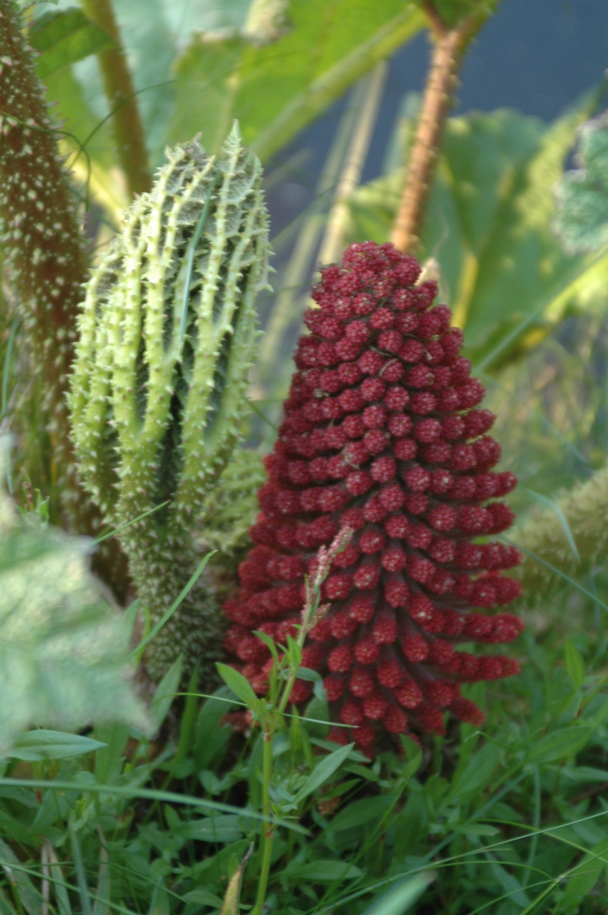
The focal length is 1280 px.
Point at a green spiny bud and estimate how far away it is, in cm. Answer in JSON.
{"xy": [170, 369], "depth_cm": 83.4}
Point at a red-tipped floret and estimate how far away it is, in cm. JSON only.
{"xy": [394, 505], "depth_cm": 85.6}
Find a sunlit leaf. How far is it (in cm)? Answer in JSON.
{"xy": [495, 227], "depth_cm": 180.7}
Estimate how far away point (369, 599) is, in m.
0.883
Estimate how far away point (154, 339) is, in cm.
82.6
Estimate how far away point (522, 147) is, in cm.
182.5
